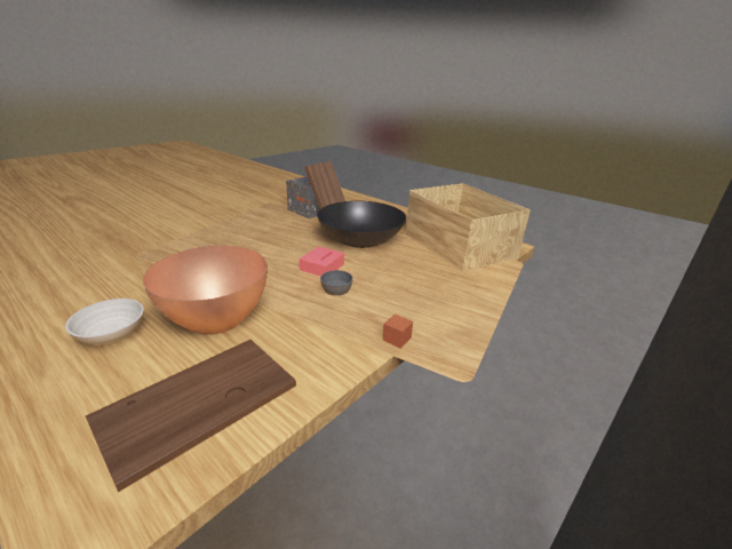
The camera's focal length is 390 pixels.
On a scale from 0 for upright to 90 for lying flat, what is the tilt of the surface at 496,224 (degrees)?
0
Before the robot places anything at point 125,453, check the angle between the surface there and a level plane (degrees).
0
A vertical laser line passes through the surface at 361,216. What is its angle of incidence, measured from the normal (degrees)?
49
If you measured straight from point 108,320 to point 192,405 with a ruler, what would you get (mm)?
233
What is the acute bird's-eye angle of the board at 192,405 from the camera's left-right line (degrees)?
44
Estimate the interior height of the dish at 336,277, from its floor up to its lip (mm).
17
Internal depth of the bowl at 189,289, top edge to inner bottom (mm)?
78
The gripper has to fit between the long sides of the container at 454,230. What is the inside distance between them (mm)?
144
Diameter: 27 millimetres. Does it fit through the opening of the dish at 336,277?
yes
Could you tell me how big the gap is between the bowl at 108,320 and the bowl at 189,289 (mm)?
24
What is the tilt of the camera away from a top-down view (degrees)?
61
